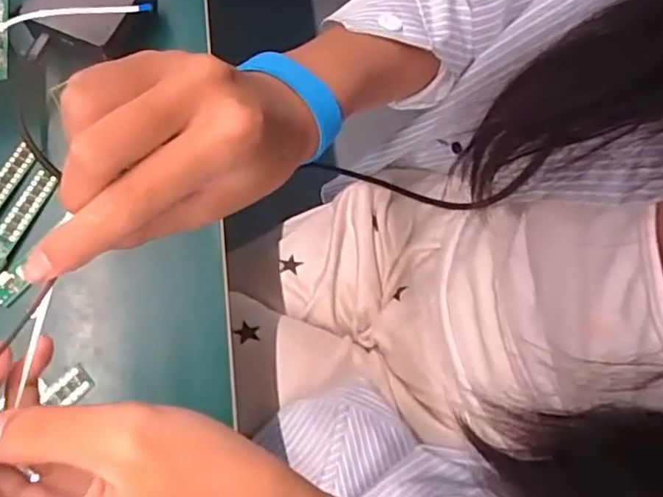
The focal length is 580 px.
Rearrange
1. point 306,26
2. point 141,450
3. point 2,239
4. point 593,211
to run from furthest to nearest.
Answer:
1. point 306,26
2. point 2,239
3. point 593,211
4. point 141,450

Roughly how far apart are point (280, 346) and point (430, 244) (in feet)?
0.50

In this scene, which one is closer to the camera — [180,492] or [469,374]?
[180,492]

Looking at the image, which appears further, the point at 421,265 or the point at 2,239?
the point at 421,265

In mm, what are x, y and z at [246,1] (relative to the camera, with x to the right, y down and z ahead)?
(-170, -508, 1137)

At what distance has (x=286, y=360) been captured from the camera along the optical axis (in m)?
0.51

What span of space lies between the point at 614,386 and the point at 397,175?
0.989ft

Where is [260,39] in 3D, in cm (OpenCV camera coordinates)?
(-14.8, -44.7, 120.2)

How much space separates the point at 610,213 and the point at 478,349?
0.17 m

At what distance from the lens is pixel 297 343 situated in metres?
0.53

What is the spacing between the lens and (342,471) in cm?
47.4

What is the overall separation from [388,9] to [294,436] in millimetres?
315

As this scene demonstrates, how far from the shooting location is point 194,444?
0.18 meters

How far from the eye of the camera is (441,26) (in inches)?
13.44

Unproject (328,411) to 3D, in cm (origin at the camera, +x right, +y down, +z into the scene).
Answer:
(-0.7, 12.0, 47.6)

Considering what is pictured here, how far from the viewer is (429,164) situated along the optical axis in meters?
0.55

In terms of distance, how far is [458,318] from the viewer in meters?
0.48

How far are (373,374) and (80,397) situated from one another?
245mm

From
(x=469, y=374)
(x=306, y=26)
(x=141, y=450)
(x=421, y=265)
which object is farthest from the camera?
(x=306, y=26)

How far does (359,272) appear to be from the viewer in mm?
545

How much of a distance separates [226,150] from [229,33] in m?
1.09

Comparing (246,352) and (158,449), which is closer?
(158,449)

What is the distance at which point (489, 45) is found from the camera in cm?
35.0
